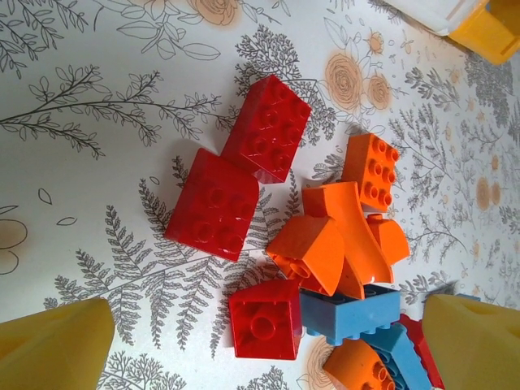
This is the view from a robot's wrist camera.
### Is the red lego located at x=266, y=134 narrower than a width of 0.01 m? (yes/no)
No

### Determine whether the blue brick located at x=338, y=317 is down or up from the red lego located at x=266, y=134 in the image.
down

